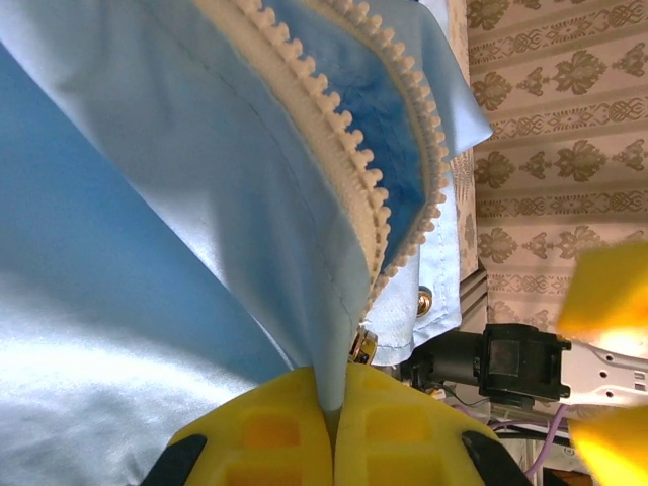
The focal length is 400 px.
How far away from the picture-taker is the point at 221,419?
6.9 centimetres

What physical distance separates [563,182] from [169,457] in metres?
0.741

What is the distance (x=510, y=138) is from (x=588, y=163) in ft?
0.424

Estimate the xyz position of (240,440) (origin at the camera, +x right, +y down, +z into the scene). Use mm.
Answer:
(-15, 34, 68)

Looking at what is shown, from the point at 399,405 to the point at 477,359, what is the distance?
0.413m

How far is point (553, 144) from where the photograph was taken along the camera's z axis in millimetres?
657

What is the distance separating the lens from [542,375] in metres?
0.388

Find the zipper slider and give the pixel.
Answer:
(363, 347)

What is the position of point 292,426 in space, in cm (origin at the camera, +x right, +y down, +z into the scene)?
(-0.6, 3.2, 6.9)

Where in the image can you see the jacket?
[153, 263]

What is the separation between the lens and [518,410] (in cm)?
75.9

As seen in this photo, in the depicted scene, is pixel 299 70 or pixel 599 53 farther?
pixel 599 53

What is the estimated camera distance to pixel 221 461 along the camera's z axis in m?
0.059

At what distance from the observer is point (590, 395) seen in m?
0.368

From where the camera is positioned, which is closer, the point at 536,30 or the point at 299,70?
the point at 299,70

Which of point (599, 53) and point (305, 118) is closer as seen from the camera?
point (305, 118)

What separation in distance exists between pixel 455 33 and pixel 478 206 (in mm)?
301

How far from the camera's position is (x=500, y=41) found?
2.236 feet

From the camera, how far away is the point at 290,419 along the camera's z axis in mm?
70
